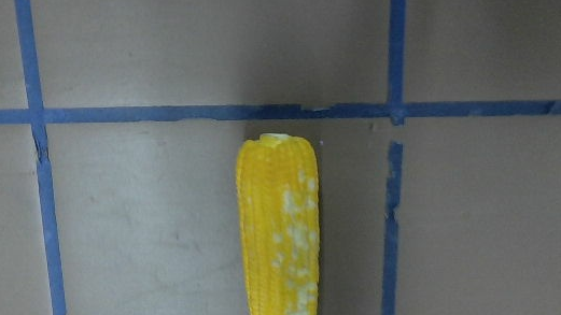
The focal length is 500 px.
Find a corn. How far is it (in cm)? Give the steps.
Location: (276, 165)
Edges: (244, 268), (316, 262)
Span in pixels = sqrt((316 - 244)^2 + (268 - 262)^2) = 72 px
Actual span: about 4.6 cm
Depth = focal length * actual span / span in pixels = 500 * 4.6 / 72 = 31.9 cm
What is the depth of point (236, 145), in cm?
33.8
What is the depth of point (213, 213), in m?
0.350
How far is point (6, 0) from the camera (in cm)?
31.6
